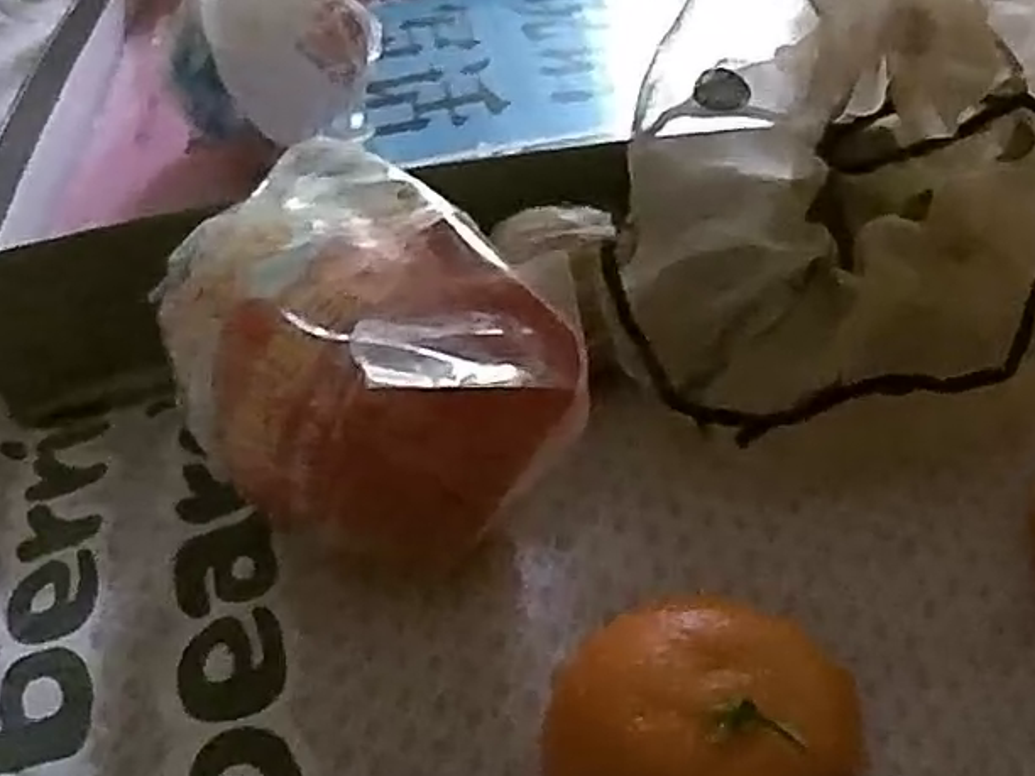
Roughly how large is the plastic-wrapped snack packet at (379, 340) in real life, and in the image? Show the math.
Actual size ≈ 4.6 cm
Edges: (240, 489), (479, 234)
Size in pixels = √((479 - 240)² + (489 - 234)²) = 349 px
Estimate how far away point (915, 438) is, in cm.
15.7
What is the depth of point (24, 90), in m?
0.215
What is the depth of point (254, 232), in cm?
13.3
